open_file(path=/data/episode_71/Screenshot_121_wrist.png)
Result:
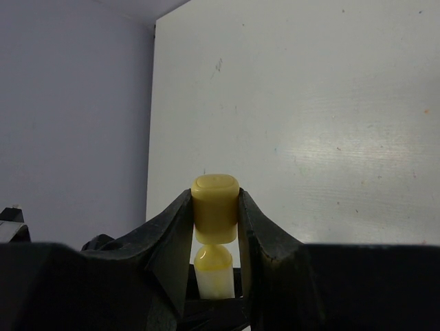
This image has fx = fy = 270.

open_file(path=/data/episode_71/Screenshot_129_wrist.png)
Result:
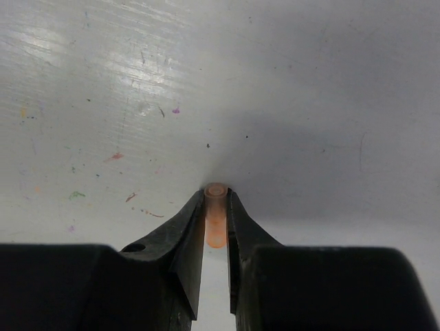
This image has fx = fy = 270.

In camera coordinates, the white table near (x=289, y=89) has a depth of 0.117 meters.
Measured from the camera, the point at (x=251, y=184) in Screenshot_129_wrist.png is 0.145 meters away.
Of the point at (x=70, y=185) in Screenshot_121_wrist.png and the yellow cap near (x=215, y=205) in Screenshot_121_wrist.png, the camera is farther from the point at (x=70, y=185) in Screenshot_121_wrist.png.
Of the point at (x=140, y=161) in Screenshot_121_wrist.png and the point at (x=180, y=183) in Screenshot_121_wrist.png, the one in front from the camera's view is the point at (x=180, y=183) in Screenshot_121_wrist.png.
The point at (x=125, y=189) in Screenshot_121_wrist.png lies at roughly 0.716 meters from the camera.
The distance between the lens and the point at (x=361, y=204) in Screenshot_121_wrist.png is 0.354 meters.
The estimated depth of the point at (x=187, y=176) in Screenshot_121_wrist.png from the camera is 0.604 meters.
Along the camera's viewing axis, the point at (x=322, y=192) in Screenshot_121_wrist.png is 0.390 meters out.
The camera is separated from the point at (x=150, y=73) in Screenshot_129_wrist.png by 0.116 meters.
